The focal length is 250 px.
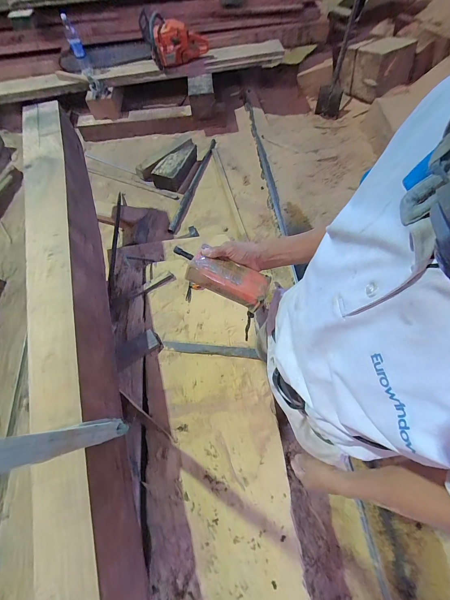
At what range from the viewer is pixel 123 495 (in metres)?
0.82

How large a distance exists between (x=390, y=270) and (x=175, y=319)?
101.9 centimetres

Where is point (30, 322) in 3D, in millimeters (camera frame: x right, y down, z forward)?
(-641, 73, 836)

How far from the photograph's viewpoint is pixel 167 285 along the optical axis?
1.24 meters

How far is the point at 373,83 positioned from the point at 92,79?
217.5cm

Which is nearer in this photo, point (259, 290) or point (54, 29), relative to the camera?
point (259, 290)

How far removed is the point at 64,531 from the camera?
0.60 m

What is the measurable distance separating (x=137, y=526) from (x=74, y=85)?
272.6 cm

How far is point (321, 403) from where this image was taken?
1.180 feet

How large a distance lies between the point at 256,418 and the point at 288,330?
2.164 feet

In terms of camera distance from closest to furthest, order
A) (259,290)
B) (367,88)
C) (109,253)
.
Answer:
(259,290), (109,253), (367,88)

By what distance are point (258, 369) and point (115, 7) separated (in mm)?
2421

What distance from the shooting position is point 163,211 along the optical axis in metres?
1.92

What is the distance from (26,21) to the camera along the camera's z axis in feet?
5.13

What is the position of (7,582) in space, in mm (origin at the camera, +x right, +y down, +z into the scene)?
(-741, 963, 863)

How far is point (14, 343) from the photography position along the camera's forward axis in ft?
4.72

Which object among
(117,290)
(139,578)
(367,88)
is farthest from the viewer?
(367,88)

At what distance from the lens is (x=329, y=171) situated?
2004 millimetres

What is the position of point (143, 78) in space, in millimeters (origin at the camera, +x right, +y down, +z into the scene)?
(-666, -1806, 2060)

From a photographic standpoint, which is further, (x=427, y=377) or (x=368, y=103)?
(x=368, y=103)

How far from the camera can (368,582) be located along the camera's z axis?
3.375 feet

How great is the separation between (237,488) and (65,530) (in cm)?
52.0

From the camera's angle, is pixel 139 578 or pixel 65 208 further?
pixel 65 208
